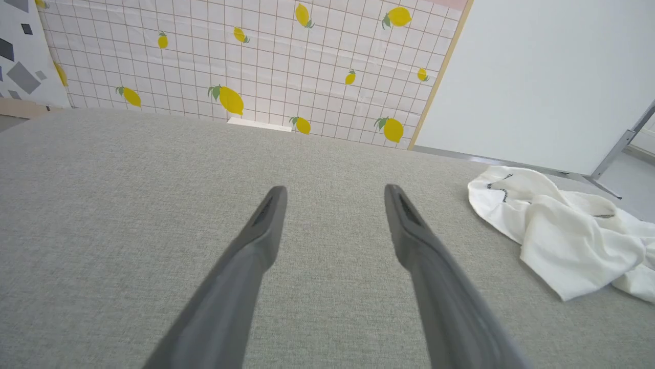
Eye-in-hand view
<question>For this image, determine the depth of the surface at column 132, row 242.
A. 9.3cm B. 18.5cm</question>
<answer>B</answer>
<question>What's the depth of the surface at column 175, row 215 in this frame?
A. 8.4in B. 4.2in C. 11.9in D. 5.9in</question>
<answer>A</answer>
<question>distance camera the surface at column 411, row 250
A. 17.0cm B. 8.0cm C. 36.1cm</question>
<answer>B</answer>
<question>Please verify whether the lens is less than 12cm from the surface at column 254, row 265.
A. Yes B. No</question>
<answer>A</answer>
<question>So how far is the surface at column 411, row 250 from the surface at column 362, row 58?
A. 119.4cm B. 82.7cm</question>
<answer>B</answer>
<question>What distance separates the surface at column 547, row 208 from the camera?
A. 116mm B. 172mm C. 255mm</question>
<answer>C</answer>
